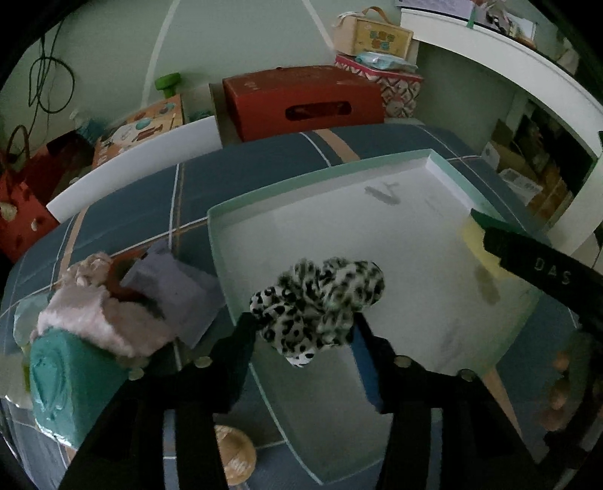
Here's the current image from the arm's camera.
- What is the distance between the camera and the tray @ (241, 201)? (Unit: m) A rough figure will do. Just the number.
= 0.20
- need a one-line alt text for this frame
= Black gripper jaws reach toward a patterned fabric item over a white tray on a bed with household clutter around it.
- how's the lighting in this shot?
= Dim, with darkened corners
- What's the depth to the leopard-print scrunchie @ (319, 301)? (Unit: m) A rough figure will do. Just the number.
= 0.11
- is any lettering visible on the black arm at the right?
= Yes, there are pale letters printed on it.
